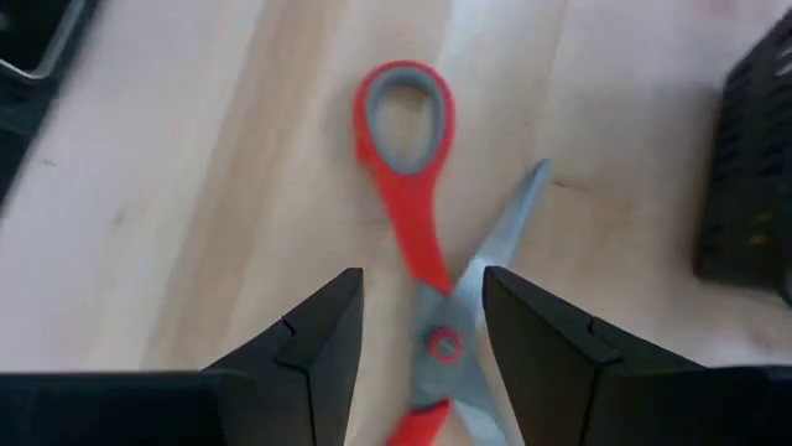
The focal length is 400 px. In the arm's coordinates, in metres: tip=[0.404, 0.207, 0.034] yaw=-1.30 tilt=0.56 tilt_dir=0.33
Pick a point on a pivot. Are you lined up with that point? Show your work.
Pivot: pixel (442, 347)
Spot straight below the gripper: (426, 293)
Error right in the image ≈ 0.005 m
Error up in the image ≈ -0.019 m
Image right, in the arm's axes = (cos(yaw), sin(yaw)) = (cos(-1.30), sin(-1.30)) = (0.267, -0.964)
Image up, in the arm's axes = (-sin(yaw), cos(yaw)) = (0.964, 0.267)
Move = error right × image right + error up × image up = 0.005 × (0.267, -0.964) + (-0.019) × (0.964, 0.267) = (-0.017, -0.010) m
New position = tip + move = (0.404, 0.207) + (-0.017, -0.010) = (0.387, 0.197) m
Distance to move = √((-0.017)² + (-0.010)²) = 0.01972 m
Lined up (within 0.02 m)? 0.01972 < 0.02, so yes
